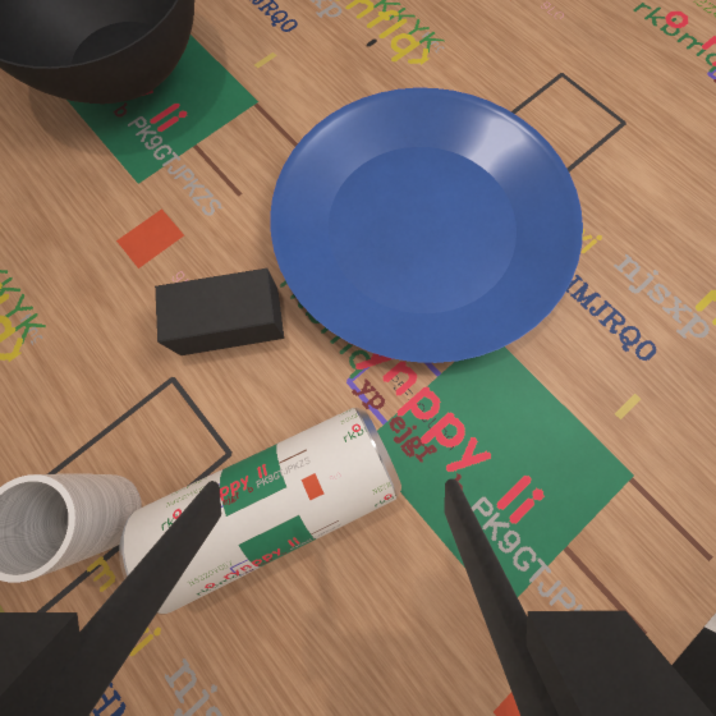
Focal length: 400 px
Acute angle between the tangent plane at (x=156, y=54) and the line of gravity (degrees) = 15°
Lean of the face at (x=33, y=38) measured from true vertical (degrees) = 43°
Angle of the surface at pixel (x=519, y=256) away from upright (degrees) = 70°
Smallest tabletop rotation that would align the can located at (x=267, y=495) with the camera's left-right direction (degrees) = 25°
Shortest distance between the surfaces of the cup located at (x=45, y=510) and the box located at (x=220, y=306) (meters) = 0.08 m
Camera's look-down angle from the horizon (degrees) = 76°
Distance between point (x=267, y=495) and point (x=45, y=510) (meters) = 0.13 m
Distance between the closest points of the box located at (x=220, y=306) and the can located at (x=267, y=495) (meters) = 0.06 m
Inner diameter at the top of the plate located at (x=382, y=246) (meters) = 0.20 m
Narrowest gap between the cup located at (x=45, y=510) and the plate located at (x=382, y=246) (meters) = 0.15 m
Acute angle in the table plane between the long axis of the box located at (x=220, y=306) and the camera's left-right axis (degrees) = 10°
